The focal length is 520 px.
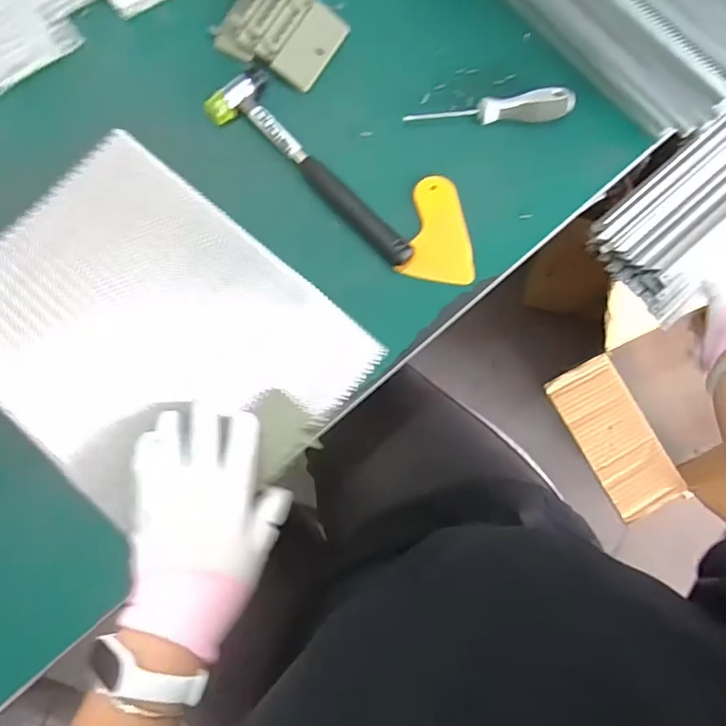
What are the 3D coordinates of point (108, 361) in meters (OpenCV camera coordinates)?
(-0.227, -0.001, 0.467)

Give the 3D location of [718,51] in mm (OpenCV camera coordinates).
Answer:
(279, -244, 410)

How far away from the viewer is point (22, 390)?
1.462ft

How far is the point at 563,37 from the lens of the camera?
1.673 ft

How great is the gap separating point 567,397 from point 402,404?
33.6cm

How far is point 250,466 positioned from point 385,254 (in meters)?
0.218

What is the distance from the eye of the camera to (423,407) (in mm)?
610

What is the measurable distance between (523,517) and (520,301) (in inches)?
28.50

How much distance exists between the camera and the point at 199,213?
48.8 centimetres

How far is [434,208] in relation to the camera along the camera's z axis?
48.7 cm

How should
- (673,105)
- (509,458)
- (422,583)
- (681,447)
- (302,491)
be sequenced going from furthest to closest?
(681,447) → (302,491) → (509,458) → (673,105) → (422,583)

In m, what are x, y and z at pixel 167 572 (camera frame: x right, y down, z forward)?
(-0.137, 0.147, 0.367)

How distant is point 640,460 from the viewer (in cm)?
78.3

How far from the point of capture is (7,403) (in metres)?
0.445

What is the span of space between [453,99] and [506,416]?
0.841 metres

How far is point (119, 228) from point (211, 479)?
0.251 meters

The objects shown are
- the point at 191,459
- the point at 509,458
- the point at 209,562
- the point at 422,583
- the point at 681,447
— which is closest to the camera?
the point at 422,583

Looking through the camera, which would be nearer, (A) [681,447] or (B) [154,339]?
(B) [154,339]

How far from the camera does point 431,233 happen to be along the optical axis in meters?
0.481

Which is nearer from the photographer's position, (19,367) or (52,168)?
(19,367)

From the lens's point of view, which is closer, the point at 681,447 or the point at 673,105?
the point at 673,105

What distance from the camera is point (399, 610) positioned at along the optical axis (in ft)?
1.051

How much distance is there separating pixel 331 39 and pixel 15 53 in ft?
1.009
